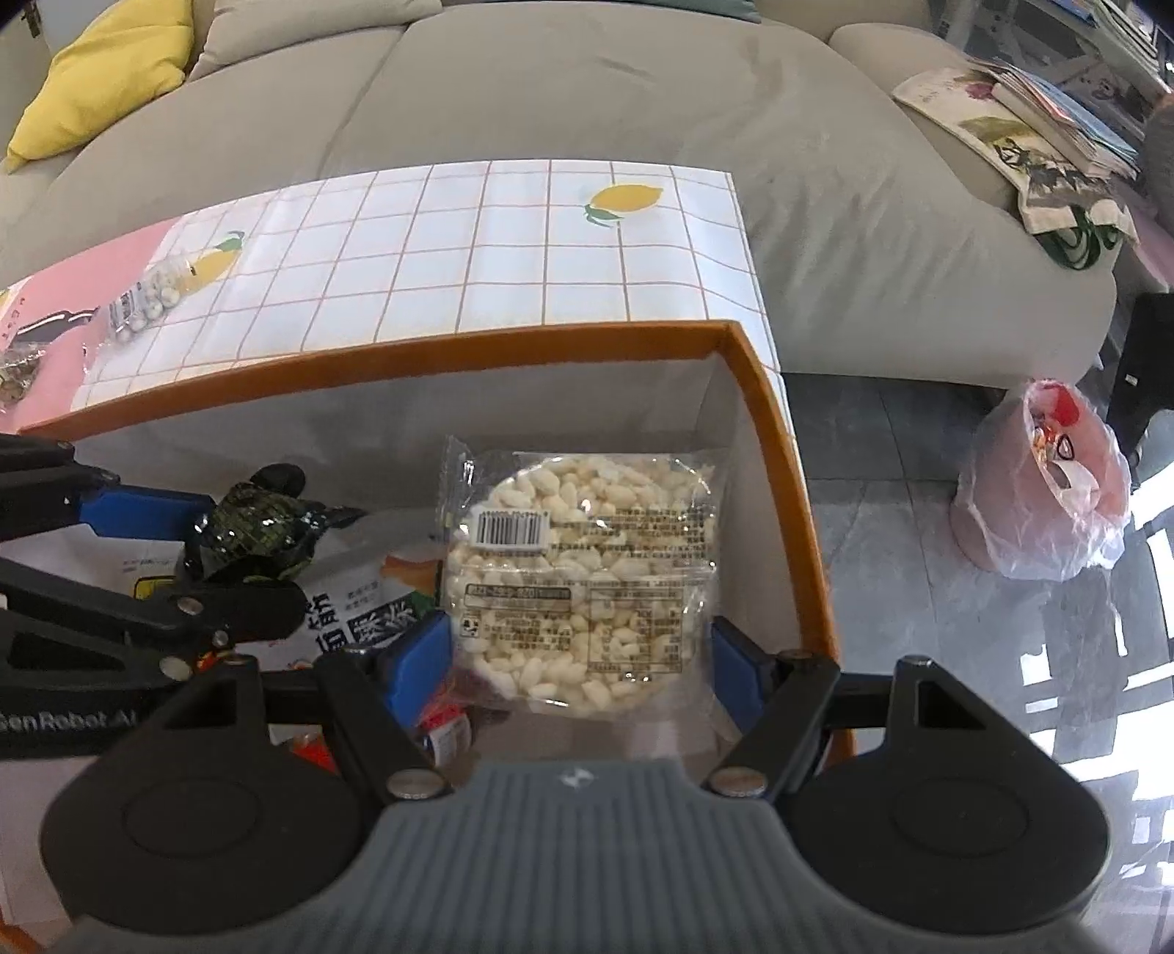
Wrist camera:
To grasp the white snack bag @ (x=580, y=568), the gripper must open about 6.9 centimetres.
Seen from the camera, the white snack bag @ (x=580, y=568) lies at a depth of 13.8 centimetres.
